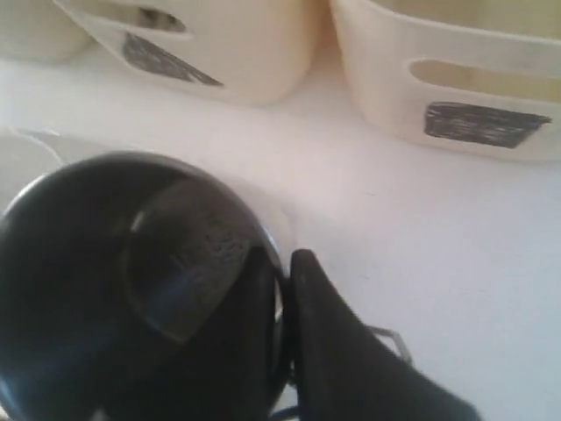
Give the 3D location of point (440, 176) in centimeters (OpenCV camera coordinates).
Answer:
(10.3, -1.1, 27.7)

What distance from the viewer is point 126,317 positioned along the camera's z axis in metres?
0.157

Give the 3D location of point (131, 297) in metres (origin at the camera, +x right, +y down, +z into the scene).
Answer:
(-0.055, 0.039, 0.161)

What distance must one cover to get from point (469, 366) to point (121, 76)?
0.318 m

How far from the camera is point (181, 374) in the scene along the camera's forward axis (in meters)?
0.073

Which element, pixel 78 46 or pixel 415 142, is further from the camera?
pixel 78 46

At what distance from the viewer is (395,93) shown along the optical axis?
0.693 ft

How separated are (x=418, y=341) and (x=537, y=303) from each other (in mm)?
69

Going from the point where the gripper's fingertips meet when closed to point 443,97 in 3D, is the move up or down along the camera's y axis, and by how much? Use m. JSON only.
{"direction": "up", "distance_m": 0.078}

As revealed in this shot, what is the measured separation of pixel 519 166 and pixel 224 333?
0.246m

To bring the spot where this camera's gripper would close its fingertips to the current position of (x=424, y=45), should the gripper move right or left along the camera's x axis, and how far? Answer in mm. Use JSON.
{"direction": "right", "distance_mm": 53}

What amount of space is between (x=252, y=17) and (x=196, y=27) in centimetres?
2.7

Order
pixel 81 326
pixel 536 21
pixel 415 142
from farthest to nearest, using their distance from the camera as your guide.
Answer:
pixel 536 21 → pixel 415 142 → pixel 81 326

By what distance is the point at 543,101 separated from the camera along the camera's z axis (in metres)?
0.189

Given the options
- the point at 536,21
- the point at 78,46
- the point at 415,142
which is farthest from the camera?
the point at 78,46

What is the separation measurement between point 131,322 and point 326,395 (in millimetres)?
113

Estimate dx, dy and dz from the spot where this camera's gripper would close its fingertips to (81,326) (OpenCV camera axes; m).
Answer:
(-0.068, 0.011, 0.026)

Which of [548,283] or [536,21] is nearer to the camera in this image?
[548,283]

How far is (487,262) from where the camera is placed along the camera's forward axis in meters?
0.256

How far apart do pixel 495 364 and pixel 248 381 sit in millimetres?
219

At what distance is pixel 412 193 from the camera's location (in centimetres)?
27.8

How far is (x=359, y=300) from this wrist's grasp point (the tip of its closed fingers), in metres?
0.154

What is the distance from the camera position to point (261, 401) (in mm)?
70

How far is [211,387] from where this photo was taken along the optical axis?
0.068m

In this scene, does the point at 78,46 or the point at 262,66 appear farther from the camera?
the point at 78,46

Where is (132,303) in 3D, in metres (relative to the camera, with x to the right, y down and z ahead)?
(-0.054, 0.041, 0.161)

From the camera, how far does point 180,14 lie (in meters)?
0.192
